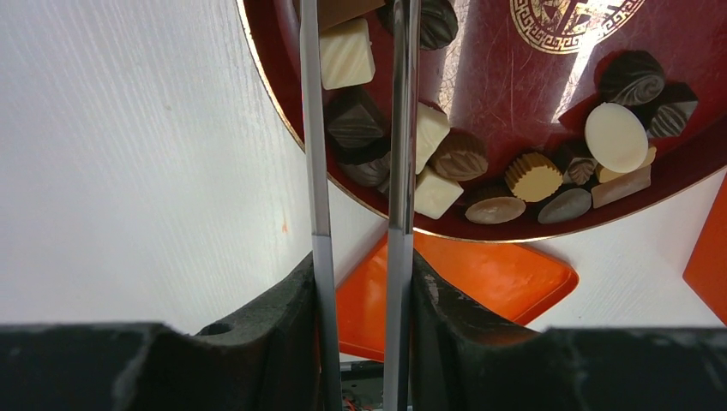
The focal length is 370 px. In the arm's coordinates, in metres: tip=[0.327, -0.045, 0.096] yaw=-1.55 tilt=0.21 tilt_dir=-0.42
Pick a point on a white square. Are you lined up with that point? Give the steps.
White square: pixel (437, 193)
Where the gripper would land: (354, 173)
Offset right in the picture ~ 0.049 m
Offset up in the picture ~ -0.025 m
Picture right, in the arm's axes = (cos(yaw), sin(yaw)) = (cos(-1.55), sin(-1.55)) = (0.021, -1.000)
Picture up, in the arm's axes = (-sin(yaw), cos(yaw)) = (1.000, 0.021)
Move = offset right * picture right + offset up * picture up = 0.049 * (0.021, -1.000) + (-0.025) * (1.000, 0.021) = (-0.024, -0.050) m
Goal = tip + move = (0.327, -0.045) + (-0.024, -0.050) = (0.303, -0.095) m
Distance to move = sqrt((-0.024)**2 + (-0.050)**2) = 0.055 m
Lined up (within 0.02 m)? 0.055 >= 0.02, so no
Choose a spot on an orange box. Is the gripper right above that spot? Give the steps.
Orange box: pixel (516, 280)
Where the gripper would land: (354, 173)
Offset right in the picture ~ 0.137 m
Offset up in the picture ~ -0.142 m
Picture right, in the arm's axes = (cos(yaw), sin(yaw)) = (cos(-1.55), sin(-1.55)) = (0.021, -1.000)
Picture up, in the arm's axes = (-sin(yaw), cos(yaw)) = (1.000, 0.021)
Move = offset right * picture right + offset up * picture up = 0.137 * (0.021, -1.000) + (-0.142) * (1.000, 0.021) = (-0.139, -0.140) m
Goal = tip + move = (0.327, -0.045) + (-0.139, -0.140) = (0.188, -0.185) m
Distance to move = sqrt((-0.139)**2 + (-0.140)**2) = 0.197 m
Lined up (within 0.02 m)? 0.197 >= 0.02, so no
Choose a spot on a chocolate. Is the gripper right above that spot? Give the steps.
Chocolate: pixel (632, 79)
Where the gripper would land: (354, 173)
Offset right in the picture ~ 0.143 m
Offset up in the picture ~ 0.040 m
Picture right, in the arm's axes = (cos(yaw), sin(yaw)) = (cos(-1.55), sin(-1.55)) = (0.021, -1.000)
Picture up, in the arm's axes = (-sin(yaw), cos(yaw)) = (1.000, 0.021)
Move = offset right * picture right + offset up * picture up = 0.143 * (0.021, -1.000) + 0.040 * (1.000, 0.021) = (0.043, -0.142) m
Goal = tip + move = (0.327, -0.045) + (0.043, -0.142) = (0.370, -0.187) m
Distance to move = sqrt(0.043**2 + (-0.142)**2) = 0.148 m
Lined up (within 0.02 m)? 0.148 >= 0.02, so no
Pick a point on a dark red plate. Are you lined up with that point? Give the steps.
Dark red plate: pixel (511, 77)
Where the gripper would land: (354, 173)
Offset right in the picture ~ 0.086 m
Offset up in the picture ~ 0.038 m
Picture right, in the arm's axes = (cos(yaw), sin(yaw)) = (cos(-1.55), sin(-1.55)) = (0.021, -1.000)
Picture up, in the arm's axes = (-sin(yaw), cos(yaw)) = (1.000, 0.021)
Move = offset right * picture right + offset up * picture up = 0.086 * (0.021, -1.000) + 0.038 * (1.000, 0.021) = (0.040, -0.085) m
Goal = tip + move = (0.327, -0.045) + (0.040, -0.085) = (0.367, -0.130) m
Distance to move = sqrt(0.040**2 + (-0.085)**2) = 0.094 m
Lined up (within 0.02 m)? 0.094 >= 0.02, so no
